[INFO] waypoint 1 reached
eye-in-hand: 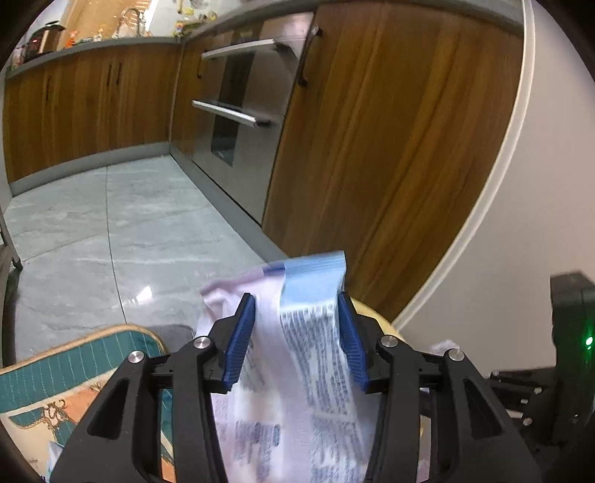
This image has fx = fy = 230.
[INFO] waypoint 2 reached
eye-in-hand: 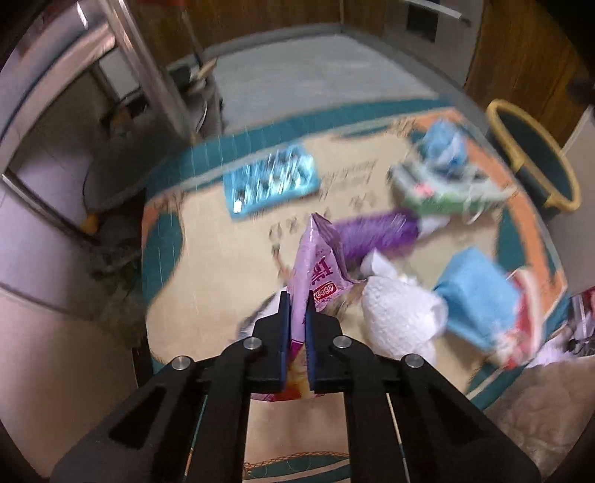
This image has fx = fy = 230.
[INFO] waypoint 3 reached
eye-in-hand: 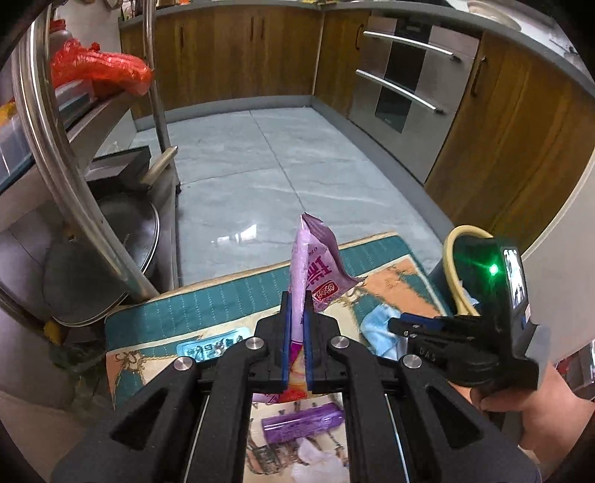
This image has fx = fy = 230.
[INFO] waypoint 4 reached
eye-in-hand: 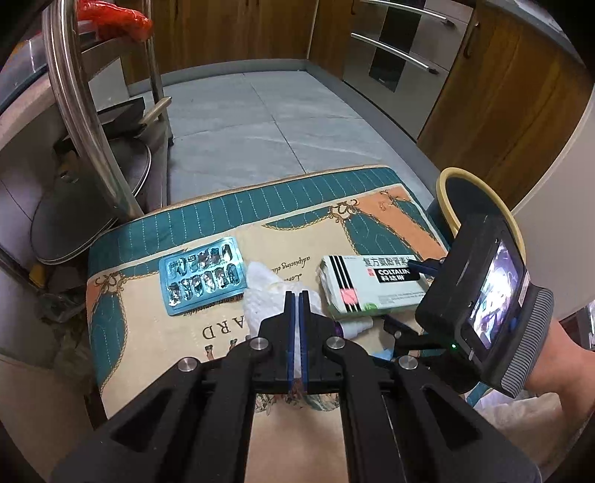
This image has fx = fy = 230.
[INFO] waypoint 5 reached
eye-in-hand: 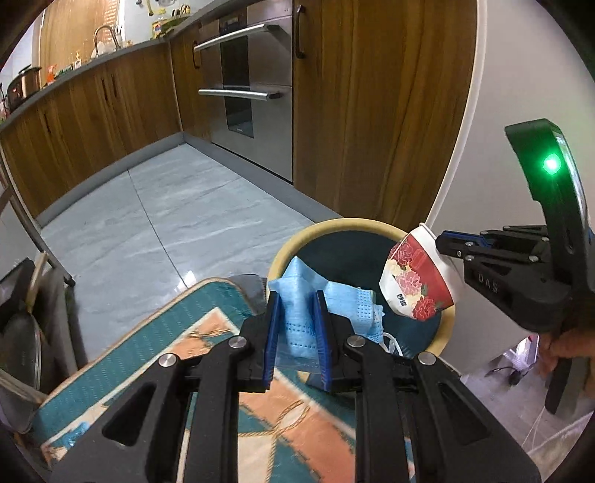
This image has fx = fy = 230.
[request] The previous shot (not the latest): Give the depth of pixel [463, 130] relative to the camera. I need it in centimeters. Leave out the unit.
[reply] 49.8
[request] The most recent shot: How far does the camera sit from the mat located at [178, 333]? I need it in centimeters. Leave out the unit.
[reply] 25.4
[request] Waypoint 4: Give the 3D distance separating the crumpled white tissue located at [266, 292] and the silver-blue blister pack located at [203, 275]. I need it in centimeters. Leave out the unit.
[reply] 10.8
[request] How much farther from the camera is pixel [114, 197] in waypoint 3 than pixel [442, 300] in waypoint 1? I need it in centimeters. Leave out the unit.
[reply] 18.1
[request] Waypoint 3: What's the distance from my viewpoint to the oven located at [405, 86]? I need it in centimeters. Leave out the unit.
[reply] 64.7
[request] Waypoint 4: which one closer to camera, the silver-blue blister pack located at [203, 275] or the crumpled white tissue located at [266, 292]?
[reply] crumpled white tissue
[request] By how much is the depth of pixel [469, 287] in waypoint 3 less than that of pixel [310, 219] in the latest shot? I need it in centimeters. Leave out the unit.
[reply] 30.2
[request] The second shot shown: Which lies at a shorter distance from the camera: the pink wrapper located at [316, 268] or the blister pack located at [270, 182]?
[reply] pink wrapper
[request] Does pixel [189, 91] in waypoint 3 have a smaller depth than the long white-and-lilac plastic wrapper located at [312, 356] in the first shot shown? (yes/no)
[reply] no
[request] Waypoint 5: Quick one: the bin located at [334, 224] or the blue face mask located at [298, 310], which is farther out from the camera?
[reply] bin
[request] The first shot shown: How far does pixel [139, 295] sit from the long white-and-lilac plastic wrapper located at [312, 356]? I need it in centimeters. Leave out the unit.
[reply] 55.7
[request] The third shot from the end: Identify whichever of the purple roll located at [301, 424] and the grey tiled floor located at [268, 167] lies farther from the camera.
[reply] grey tiled floor
